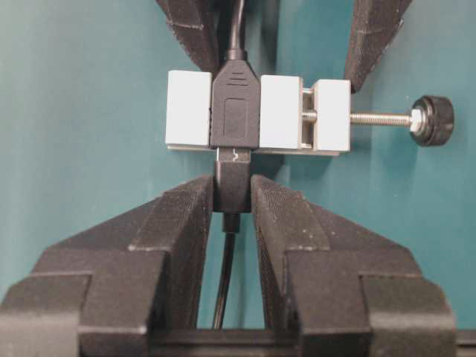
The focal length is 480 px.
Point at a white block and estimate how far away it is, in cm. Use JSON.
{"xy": [189, 93], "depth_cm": 16.7}
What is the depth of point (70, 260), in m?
0.082
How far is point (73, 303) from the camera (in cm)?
7.1
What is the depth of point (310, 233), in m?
0.096
